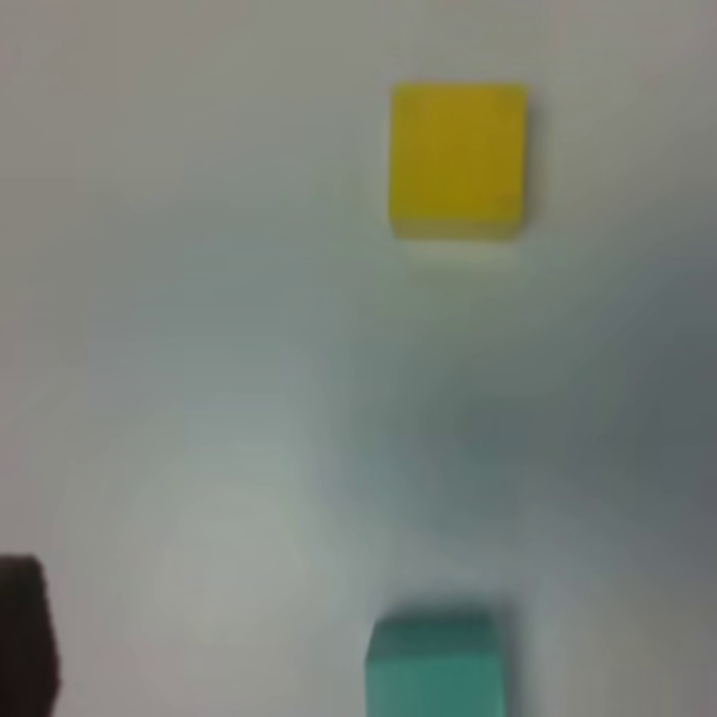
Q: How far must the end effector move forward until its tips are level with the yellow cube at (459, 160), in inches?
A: 6.9 in.
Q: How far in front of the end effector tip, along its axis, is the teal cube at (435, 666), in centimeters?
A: 11.0 cm.
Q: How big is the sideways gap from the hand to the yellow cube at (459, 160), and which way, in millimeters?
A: Right: 27 mm.
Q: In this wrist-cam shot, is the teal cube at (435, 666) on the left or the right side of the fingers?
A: Right.
